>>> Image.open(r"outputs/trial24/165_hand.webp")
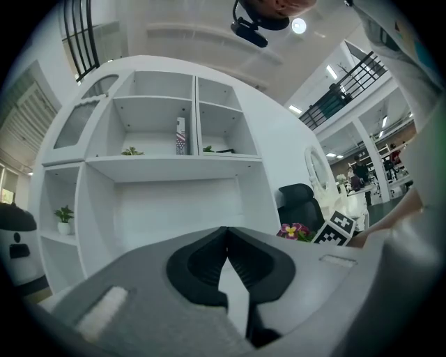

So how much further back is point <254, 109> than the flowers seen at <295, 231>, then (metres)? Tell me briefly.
0.812 m behind.
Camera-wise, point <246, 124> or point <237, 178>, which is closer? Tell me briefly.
That would be point <246, 124>.
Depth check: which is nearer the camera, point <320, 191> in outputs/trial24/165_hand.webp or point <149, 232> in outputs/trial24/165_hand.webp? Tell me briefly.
Point <149, 232> in outputs/trial24/165_hand.webp, it seems.
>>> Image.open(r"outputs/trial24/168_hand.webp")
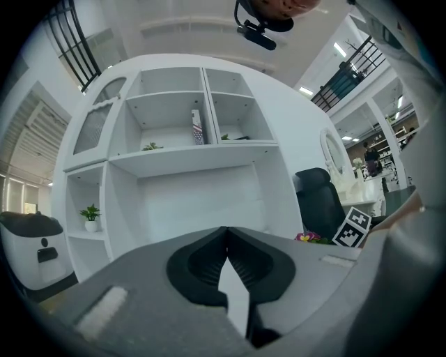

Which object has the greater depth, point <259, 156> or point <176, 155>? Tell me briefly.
I'd go with point <259, 156>.
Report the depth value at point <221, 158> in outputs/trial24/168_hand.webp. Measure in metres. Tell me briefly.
Somewhere near 0.476 m.
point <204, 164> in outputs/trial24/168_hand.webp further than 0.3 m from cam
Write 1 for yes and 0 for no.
1
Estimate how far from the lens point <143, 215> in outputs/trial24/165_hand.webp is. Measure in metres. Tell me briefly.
0.432 m, roughly.
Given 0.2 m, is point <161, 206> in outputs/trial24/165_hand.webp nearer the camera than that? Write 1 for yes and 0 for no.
0
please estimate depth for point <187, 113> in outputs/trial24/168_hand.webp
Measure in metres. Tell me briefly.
I'd estimate 0.528 m.
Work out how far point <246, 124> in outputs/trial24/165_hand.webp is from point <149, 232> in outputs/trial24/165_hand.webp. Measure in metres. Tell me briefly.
Estimated: 0.747 m.
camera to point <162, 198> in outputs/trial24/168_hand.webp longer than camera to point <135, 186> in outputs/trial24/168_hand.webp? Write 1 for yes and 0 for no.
1
